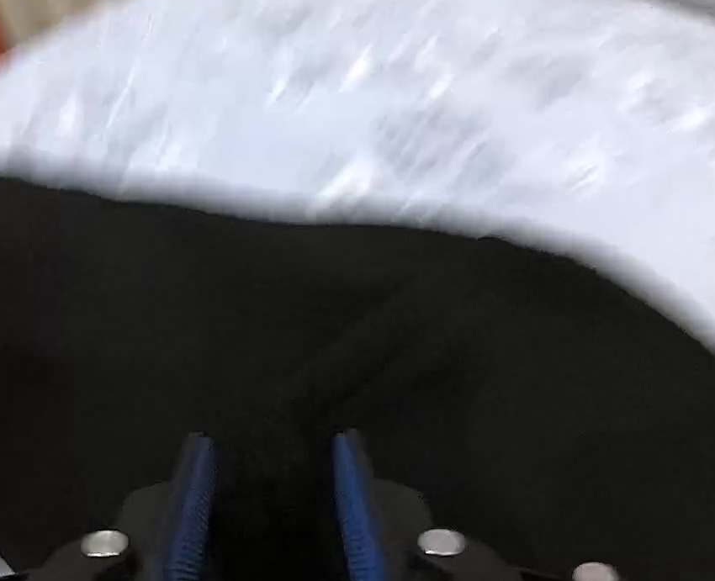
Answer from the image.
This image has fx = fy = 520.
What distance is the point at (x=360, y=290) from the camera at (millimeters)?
212 millimeters
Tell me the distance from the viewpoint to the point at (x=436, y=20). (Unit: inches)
19.4 inches
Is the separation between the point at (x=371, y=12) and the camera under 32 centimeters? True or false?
false
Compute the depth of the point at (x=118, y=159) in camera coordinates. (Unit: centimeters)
33.3 centimeters
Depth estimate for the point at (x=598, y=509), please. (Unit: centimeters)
15.0 centimeters
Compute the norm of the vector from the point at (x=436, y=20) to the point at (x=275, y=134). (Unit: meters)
0.278 meters
